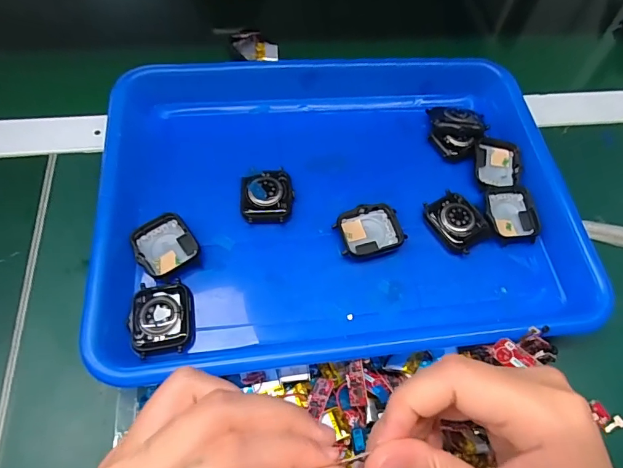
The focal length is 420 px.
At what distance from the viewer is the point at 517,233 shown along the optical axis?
31.0 cm

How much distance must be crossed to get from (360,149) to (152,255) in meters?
0.18

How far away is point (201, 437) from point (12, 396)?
190 millimetres

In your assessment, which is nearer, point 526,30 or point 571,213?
point 571,213

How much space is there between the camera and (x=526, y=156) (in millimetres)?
331

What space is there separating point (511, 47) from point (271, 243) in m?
1.76

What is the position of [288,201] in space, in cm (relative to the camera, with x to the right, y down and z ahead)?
(-1.6, -2.3, 30.7)

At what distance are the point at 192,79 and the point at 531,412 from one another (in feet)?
1.11

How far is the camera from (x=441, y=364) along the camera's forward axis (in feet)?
0.51

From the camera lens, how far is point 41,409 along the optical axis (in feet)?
0.88

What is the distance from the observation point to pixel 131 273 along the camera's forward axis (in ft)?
0.91

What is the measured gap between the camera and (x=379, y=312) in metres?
0.28

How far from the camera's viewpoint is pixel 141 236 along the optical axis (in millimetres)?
293

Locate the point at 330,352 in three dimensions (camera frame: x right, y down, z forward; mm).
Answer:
(12, 75, 265)

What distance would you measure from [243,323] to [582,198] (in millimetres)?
344

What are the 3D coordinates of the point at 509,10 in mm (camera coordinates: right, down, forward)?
(766, -862, 1641)

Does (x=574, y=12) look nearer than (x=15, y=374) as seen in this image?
No

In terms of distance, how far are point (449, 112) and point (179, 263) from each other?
240 millimetres

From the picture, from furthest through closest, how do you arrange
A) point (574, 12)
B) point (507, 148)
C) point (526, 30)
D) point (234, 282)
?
point (526, 30) → point (574, 12) → point (507, 148) → point (234, 282)

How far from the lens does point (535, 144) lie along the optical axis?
0.33 metres

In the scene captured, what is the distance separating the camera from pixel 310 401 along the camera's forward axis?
24.8 centimetres

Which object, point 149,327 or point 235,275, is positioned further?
point 235,275

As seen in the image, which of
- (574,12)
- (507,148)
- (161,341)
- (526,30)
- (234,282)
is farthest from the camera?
(526,30)
